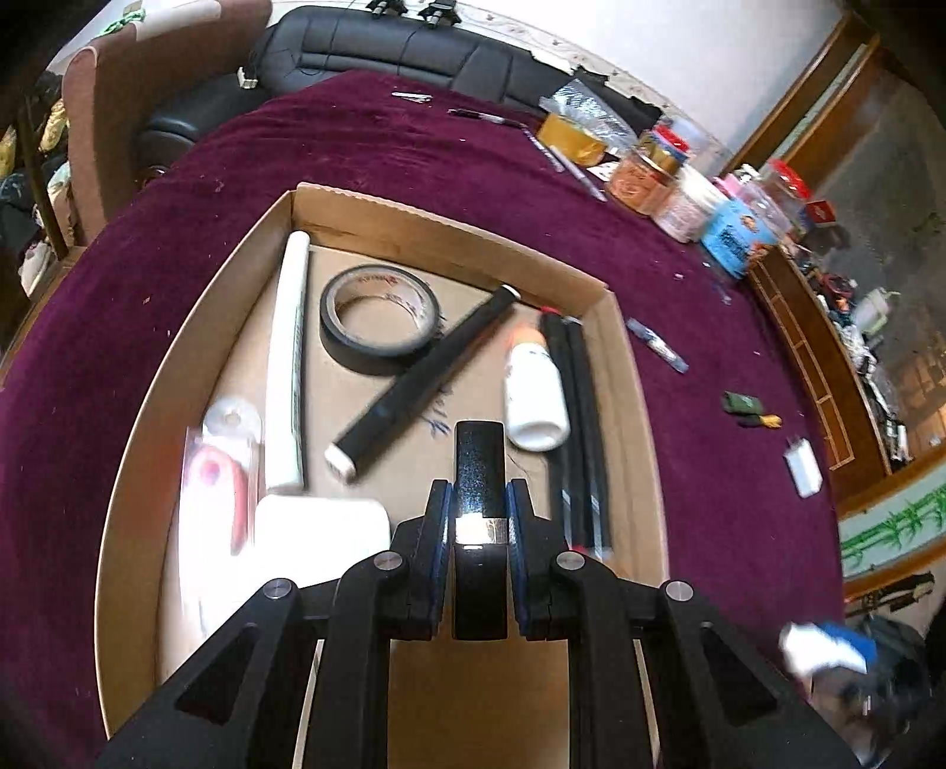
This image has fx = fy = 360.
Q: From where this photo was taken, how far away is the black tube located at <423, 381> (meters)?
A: Approximately 0.151 m.
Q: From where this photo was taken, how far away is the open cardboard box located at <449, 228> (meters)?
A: Approximately 0.180 m.
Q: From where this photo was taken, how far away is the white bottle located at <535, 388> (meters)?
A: Approximately 0.158 m.
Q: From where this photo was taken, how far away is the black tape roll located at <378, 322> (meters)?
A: Approximately 0.172 m.
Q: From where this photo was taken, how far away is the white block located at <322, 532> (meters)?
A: Approximately 0.100 m.
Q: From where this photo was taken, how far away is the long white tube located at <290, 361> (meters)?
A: Approximately 0.135 m.
